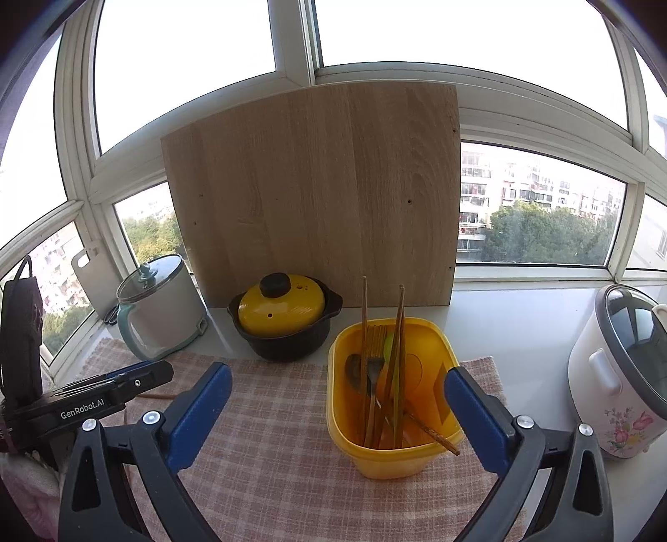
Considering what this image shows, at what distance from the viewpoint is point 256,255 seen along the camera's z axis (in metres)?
0.477

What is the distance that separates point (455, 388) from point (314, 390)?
0.292 meters

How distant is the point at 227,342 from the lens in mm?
463

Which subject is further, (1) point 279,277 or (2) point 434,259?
(2) point 434,259

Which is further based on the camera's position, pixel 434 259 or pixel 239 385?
pixel 434 259

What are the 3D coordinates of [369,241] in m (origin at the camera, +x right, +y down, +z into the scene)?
(0.058, -0.084, 0.434)

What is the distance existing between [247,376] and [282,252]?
0.231 meters

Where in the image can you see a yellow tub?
(389, 464)

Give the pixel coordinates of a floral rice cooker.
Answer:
(617, 371)

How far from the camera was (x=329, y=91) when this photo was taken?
12.11 inches

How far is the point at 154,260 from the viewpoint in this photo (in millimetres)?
482

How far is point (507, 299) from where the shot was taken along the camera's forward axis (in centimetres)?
46.7

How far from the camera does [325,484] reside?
239 mm

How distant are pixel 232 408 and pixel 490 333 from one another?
45.3 centimetres

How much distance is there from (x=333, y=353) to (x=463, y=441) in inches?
8.38

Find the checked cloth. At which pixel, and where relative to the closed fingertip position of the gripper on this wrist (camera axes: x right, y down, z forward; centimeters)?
(270,459), offset (-8.4, 18.1, 14.2)

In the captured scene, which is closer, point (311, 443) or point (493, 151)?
point (311, 443)

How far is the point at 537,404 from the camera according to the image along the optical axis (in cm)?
26.6

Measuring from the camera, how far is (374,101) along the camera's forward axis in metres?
0.309

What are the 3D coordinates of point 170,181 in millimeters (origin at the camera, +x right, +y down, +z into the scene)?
(-336, -222, 410)
